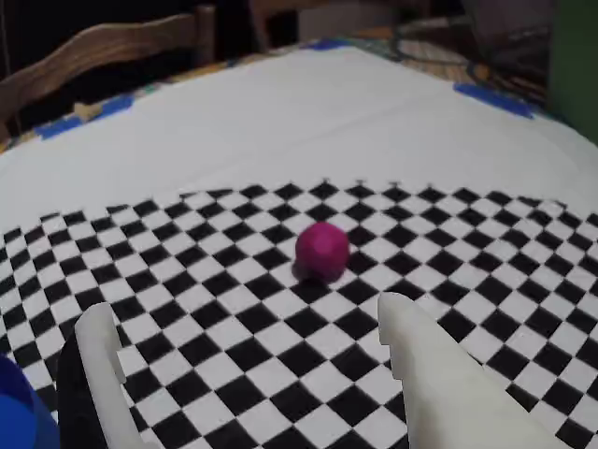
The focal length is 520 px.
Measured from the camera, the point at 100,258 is 331 mm away.
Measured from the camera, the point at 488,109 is 558 mm away.
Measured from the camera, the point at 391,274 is 323 mm away.
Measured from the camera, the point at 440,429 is 71 mm away.
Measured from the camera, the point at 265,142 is 483 mm away.
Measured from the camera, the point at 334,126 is 511 mm away.
